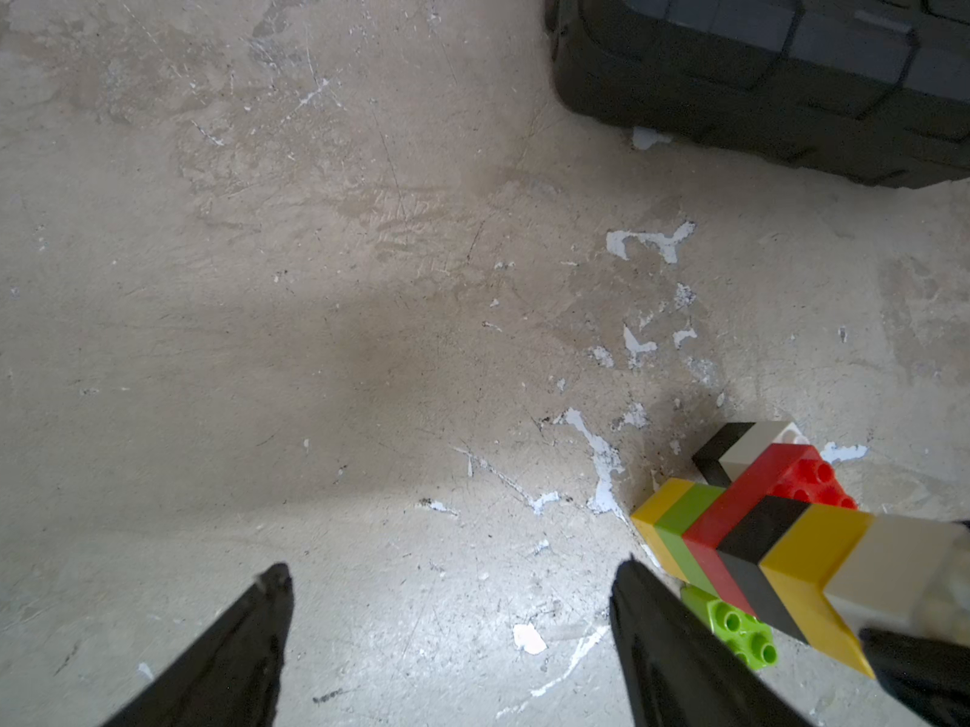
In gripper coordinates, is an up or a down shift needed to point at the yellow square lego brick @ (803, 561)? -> Down.
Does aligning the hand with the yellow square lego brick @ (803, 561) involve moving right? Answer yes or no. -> Yes.
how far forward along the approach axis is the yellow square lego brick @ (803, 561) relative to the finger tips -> Approx. 23 mm.
